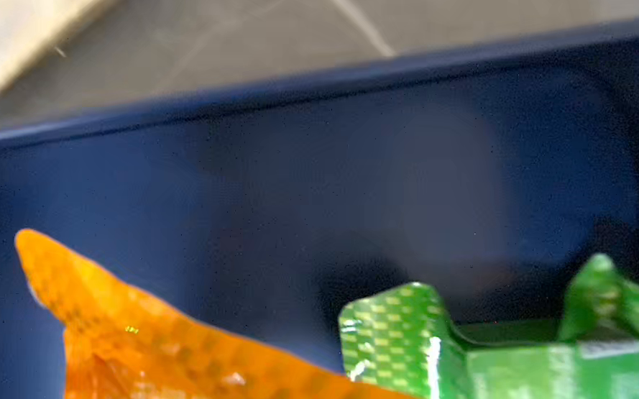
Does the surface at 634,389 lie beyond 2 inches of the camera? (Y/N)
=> Y.
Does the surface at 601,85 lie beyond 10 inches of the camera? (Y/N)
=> N.
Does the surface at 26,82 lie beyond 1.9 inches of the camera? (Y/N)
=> Y.
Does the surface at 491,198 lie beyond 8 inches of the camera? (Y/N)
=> N.
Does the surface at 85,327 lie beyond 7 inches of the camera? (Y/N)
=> N.
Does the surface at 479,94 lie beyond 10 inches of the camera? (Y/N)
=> N.
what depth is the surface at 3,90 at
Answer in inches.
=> 4.7 inches from the camera.
